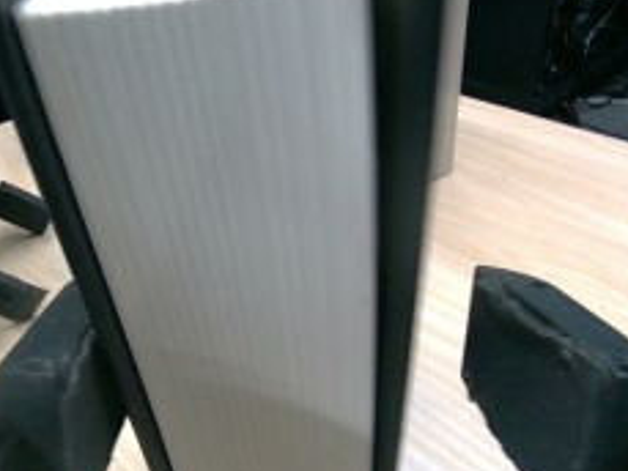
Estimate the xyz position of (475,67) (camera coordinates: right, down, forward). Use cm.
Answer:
(46.6, -49.1, 183.1)

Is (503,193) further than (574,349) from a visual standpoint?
Yes

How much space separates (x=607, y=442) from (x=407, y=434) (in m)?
0.190

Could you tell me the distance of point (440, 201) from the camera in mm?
399

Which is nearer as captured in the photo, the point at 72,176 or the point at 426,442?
the point at 72,176

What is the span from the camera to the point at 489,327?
0.318 feet

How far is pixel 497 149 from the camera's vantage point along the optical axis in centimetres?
45.4

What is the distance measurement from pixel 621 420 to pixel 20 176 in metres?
0.476

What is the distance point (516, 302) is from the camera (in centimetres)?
9.2

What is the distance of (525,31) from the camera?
66.64 inches

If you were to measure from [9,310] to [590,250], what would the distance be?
1.054ft

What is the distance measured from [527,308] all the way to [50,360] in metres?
0.066

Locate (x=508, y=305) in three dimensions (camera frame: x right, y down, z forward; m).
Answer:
(0.029, 0.011, 0.093)

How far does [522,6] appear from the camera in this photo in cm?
167.0

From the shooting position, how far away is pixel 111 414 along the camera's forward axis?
80 millimetres

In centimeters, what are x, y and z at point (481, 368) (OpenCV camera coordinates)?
(2.8, 2.2, 10.2)

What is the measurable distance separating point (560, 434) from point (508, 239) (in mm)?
295

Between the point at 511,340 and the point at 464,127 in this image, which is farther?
the point at 464,127

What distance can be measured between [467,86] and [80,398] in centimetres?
192.8

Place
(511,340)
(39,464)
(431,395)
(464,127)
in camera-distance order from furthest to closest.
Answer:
(464,127), (431,395), (511,340), (39,464)

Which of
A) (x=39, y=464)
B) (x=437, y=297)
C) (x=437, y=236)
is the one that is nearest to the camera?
(x=39, y=464)

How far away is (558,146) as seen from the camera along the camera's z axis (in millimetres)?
452

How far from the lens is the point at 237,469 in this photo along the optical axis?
10.4 centimetres
